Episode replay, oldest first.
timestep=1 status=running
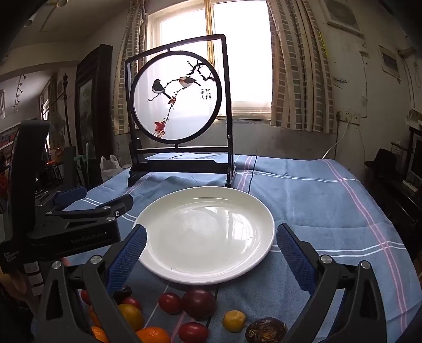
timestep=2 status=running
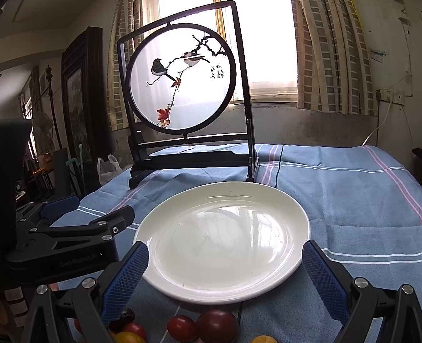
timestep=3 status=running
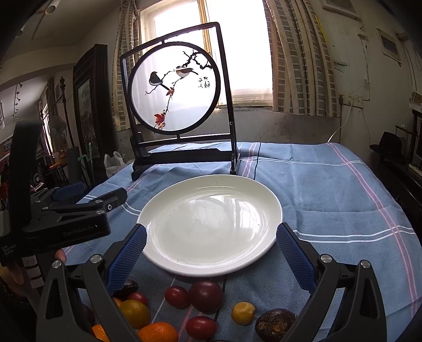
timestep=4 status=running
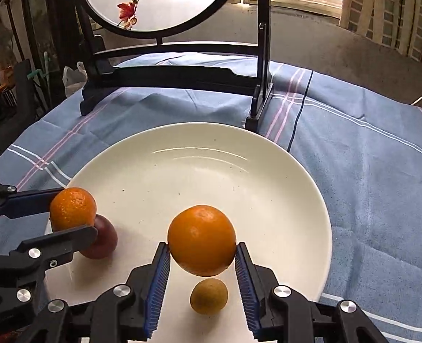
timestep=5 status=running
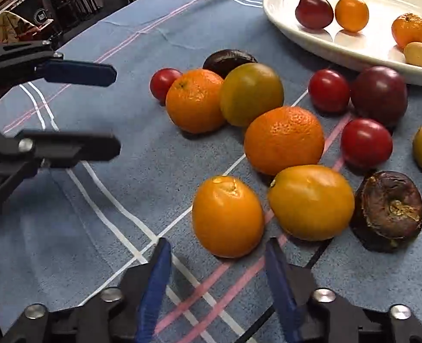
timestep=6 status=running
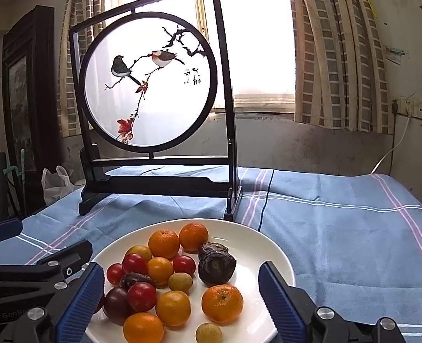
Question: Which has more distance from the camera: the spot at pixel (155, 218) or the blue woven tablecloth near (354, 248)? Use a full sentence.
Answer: Comparing the blue woven tablecloth near (354, 248) with the spot at pixel (155, 218), the object at greater depth is the spot at pixel (155, 218).

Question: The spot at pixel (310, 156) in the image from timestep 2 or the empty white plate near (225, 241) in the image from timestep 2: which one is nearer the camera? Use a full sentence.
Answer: For the spot at pixel (310, 156) in the image from timestep 2 versus the empty white plate near (225, 241) in the image from timestep 2, closer to the camera is the empty white plate near (225, 241) in the image from timestep 2.

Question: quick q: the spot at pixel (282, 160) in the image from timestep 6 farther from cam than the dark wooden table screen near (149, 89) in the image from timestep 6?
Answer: Yes.

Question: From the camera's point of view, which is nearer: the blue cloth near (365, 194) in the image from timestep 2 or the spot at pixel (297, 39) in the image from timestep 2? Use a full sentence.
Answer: The blue cloth near (365, 194) in the image from timestep 2 and the spot at pixel (297, 39) in the image from timestep 2 differ in depth, and the closer of them is the blue cloth near (365, 194) in the image from timestep 2.

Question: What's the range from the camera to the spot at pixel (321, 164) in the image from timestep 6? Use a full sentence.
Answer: Relative to the camera, the spot at pixel (321, 164) in the image from timestep 6 sits at a depth of 41.5 in.

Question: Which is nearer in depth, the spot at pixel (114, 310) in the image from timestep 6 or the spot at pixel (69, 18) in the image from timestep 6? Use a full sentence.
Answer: The nearer to the camera, of the spot at pixel (114, 310) in the image from timestep 6 and the spot at pixel (69, 18) in the image from timestep 6, is the spot at pixel (114, 310) in the image from timestep 6.

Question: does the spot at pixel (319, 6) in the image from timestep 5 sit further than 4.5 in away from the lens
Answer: Yes.

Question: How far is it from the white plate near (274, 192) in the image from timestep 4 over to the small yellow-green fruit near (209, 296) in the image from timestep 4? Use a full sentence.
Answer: The white plate near (274, 192) in the image from timestep 4 and the small yellow-green fruit near (209, 296) in the image from timestep 4 are 4.7 in apart.

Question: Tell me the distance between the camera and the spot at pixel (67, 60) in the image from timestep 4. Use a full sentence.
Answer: The spot at pixel (67, 60) in the image from timestep 4 has a depth from the camera of 44.2 in.

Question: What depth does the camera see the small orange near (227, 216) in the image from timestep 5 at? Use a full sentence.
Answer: The distance from the camera to the small orange near (227, 216) in the image from timestep 5 is 4.3 in.

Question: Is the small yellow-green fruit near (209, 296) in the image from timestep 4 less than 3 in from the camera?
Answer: No.

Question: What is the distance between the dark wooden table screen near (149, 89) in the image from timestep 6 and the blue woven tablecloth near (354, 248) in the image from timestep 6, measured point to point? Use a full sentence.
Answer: The dark wooden table screen near (149, 89) in the image from timestep 6 and the blue woven tablecloth near (354, 248) in the image from timestep 6 sit about 18.4 in from each other.

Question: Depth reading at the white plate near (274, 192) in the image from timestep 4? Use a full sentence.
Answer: The depth of the white plate near (274, 192) in the image from timestep 4 is 8.4 in.

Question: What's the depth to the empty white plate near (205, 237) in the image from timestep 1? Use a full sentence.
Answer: The empty white plate near (205, 237) in the image from timestep 1 lies at roughly 11.2 in from the camera.

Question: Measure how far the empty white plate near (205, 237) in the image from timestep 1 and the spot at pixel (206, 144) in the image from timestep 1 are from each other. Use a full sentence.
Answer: The vector from the empty white plate near (205, 237) in the image from timestep 1 to the spot at pixel (206, 144) in the image from timestep 1 has a length of 40.8 in.

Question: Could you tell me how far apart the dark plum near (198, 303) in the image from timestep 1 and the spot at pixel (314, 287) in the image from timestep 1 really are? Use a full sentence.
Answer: The distance from the dark plum near (198, 303) in the image from timestep 1 to the spot at pixel (314, 287) in the image from timestep 1 is 5.6 in.

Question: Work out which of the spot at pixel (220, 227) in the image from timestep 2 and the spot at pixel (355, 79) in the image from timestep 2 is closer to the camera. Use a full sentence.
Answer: Comparing the spot at pixel (220, 227) in the image from timestep 2 and the spot at pixel (355, 79) in the image from timestep 2, the smaller distance from the camera belongs to the spot at pixel (220, 227) in the image from timestep 2.

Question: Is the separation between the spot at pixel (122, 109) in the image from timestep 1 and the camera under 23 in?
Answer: No.

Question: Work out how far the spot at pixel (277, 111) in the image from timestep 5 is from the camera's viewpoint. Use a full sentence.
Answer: Measured from the camera, the spot at pixel (277, 111) in the image from timestep 5 is 5.2 in away.

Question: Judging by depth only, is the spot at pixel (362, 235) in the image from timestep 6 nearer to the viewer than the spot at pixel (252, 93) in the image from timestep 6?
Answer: Yes.

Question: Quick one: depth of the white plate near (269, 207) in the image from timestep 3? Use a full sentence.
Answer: The distance from the camera to the white plate near (269, 207) in the image from timestep 3 comes out to 10.8 in.

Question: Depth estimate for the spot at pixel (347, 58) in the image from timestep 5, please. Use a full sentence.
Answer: Measured from the camera, the spot at pixel (347, 58) in the image from timestep 5 is 6.5 in away.

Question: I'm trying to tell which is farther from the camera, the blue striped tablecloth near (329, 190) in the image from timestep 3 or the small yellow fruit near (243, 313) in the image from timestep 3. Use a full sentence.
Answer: When the blue striped tablecloth near (329, 190) in the image from timestep 3 and the small yellow fruit near (243, 313) in the image from timestep 3 are compared by camera distance, the farther is the blue striped tablecloth.

